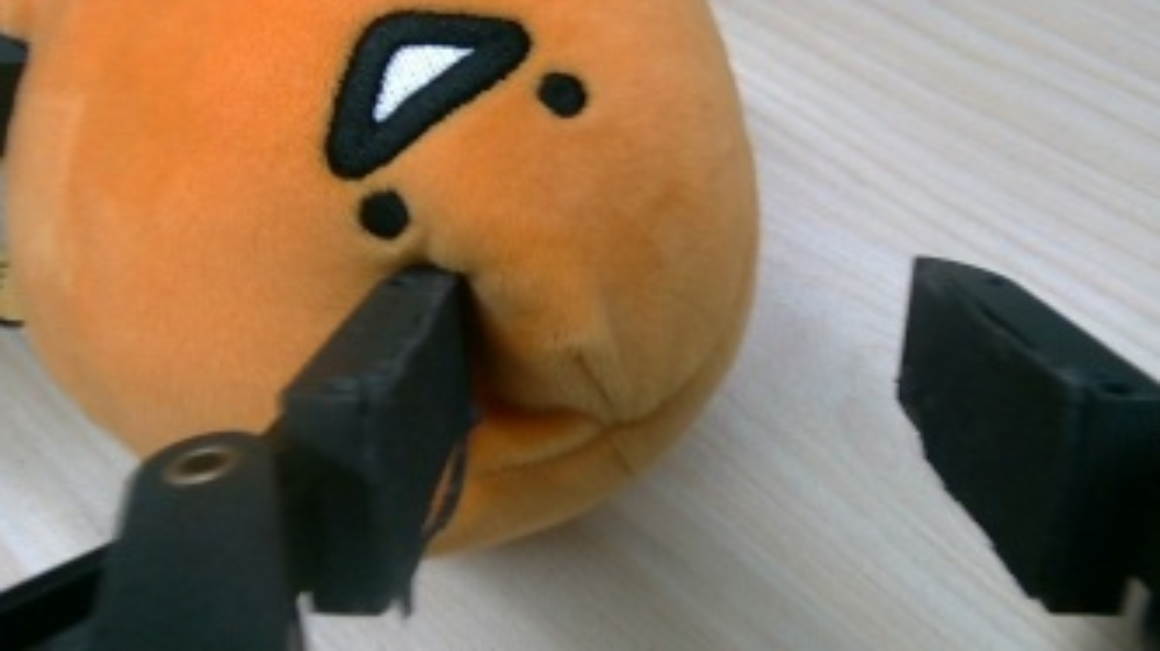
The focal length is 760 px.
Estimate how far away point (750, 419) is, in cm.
17.3
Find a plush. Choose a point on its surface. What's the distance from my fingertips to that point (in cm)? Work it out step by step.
Where the fingertips would meet: at (681, 315), depth ≈ 11.2 cm
Plush: at (357, 102), depth ≈ 7.3 cm
Forward = object depth - fingertip depth = 7.3 - 11.2 = -3.9 cm
Right of the fingertips ≈ -3.4 cm
Down from the fingertips ≈ -2.3 cm
Total distance = √(forward² + right² + down²) = √((-3.9)² + (-3.4)² + (-2.3)²) = 5.7 cm
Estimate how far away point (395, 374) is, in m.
0.060
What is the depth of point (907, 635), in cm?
15.3
